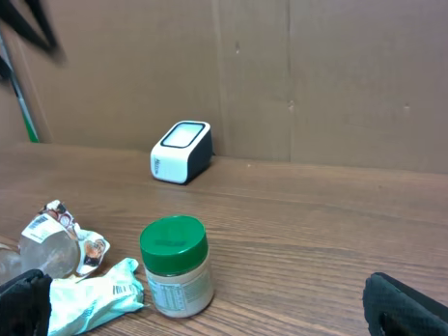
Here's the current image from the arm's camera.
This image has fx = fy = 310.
1. For alignment with the white label seen at (x=44, y=226), would you move the gripper left or right?
Left.
2. Current distance from fingertips to the green-lidded jar seen at (x=173, y=238)?
215mm.
3. Robot self-check: advance 500mm in gripper direction; still short of the white label seen at (x=44, y=226)?
No.
